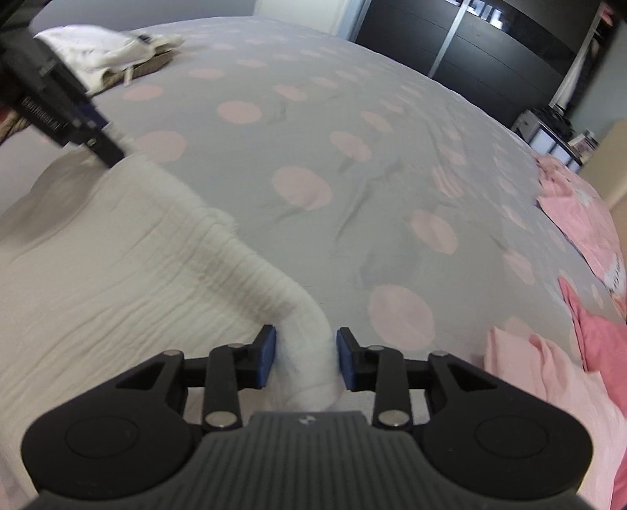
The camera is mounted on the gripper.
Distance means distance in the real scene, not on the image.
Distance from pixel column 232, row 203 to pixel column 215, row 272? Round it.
about 0.14 m
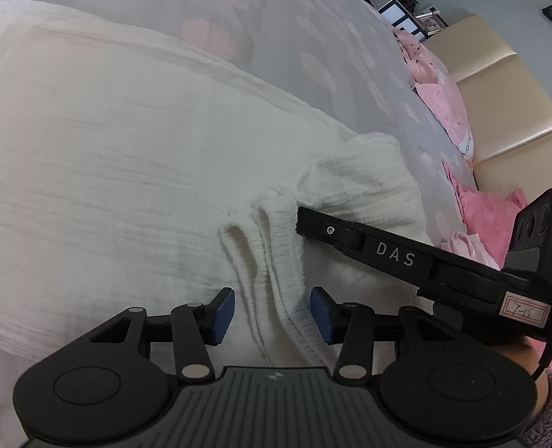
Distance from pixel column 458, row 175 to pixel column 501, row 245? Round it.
about 0.26 m
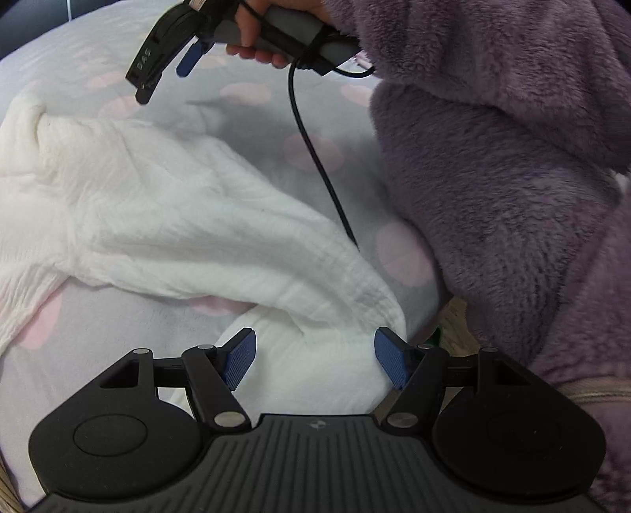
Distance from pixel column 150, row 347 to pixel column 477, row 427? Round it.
about 0.19 m
